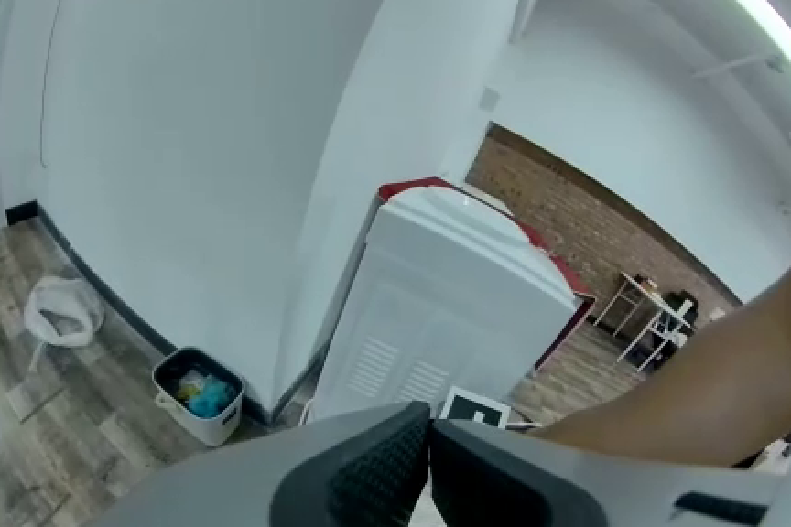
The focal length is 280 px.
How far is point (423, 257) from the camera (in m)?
0.331
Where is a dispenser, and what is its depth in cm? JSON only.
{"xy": [453, 302], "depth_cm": 34.9}
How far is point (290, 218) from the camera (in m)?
0.481
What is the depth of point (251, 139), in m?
0.430
